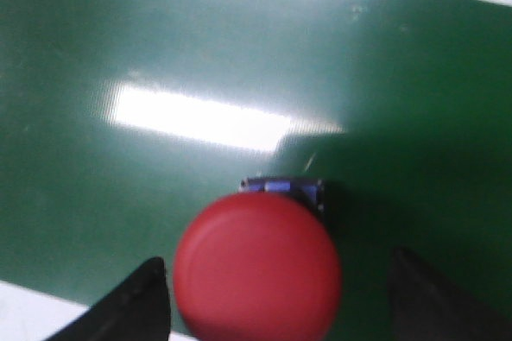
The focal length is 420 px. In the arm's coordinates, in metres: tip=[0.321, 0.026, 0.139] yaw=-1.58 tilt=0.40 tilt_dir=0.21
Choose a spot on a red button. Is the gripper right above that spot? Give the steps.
Red button: at (257, 274)
Where the gripper would land: (284, 286)
Error right in the picture ≈ -0.004 m
Error up in the picture ≈ 0.009 m
Picture right, in the arm's axes = (cos(yaw), sin(yaw)) = (cos(-1.58), sin(-1.58)) = (-0.009, -1.000)
Picture up, in the arm's axes = (-sin(yaw), cos(yaw)) = (1.000, -0.009)
Move = error right × picture right + error up × picture up = -0.004 × (-0.009, -1.000) + 0.009 × (1.000, -0.009) = (0.009, 0.004) m
New position = tip + move = (0.321, 0.026) + (0.009, 0.004) = (0.330, 0.030) m
Length of the move = √(0.009² + 0.004²) = 0.010 m
Lined up (within 0.02 m)? 0.010 < 0.02, so yes
